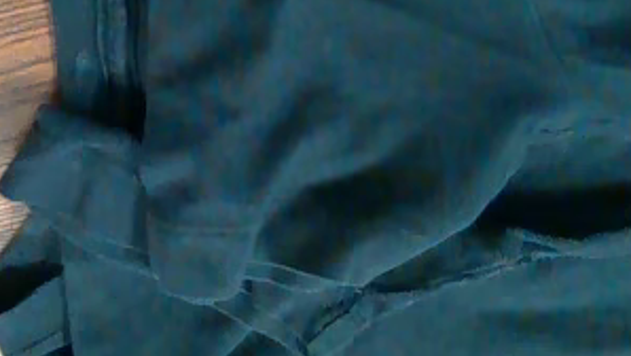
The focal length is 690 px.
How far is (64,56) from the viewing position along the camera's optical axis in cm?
20.0

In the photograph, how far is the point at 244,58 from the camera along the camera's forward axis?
20.2 cm

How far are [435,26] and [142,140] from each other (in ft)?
0.324

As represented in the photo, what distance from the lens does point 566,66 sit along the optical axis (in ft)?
0.773

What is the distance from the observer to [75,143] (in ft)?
0.640

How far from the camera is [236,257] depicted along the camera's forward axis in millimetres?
208

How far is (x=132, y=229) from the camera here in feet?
0.686

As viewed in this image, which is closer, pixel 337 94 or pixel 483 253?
pixel 337 94

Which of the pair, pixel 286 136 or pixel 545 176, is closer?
pixel 286 136

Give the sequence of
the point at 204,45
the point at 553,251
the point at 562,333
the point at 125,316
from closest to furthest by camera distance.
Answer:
the point at 204,45, the point at 125,316, the point at 553,251, the point at 562,333

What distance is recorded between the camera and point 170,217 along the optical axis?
0.201 m

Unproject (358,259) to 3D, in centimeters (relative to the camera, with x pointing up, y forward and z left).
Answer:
(-2.6, 22.1, -1.3)

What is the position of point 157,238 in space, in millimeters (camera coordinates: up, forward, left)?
(-18, 202, 48)

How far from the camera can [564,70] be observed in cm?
23.6

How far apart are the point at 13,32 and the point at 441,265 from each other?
6.17 inches

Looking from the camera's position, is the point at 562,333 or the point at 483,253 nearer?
the point at 483,253

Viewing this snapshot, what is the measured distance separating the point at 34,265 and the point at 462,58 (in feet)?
0.506

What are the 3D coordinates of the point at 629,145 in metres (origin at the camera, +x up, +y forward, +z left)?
(0.012, 0.256, -0.108)

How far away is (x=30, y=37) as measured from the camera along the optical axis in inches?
7.75

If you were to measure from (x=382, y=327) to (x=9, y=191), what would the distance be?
0.465ft

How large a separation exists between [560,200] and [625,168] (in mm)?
26

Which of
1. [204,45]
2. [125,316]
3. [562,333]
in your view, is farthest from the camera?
[562,333]

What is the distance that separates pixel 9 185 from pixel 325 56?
10.4 cm
